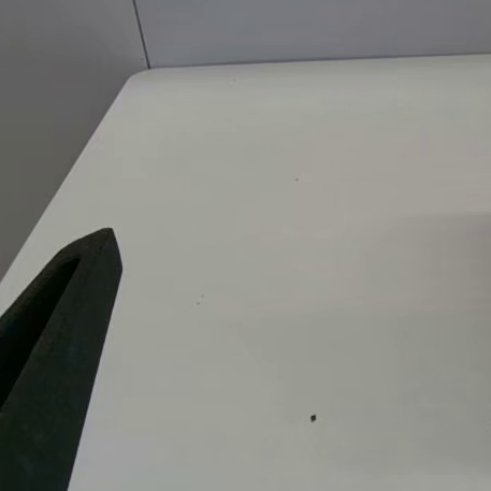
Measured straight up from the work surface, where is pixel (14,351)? Measured up from the work surface, pixel (14,351) is at 226 millimeters.
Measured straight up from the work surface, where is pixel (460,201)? Measured up from the work surface, pixel (460,201) is at 0 millimeters.
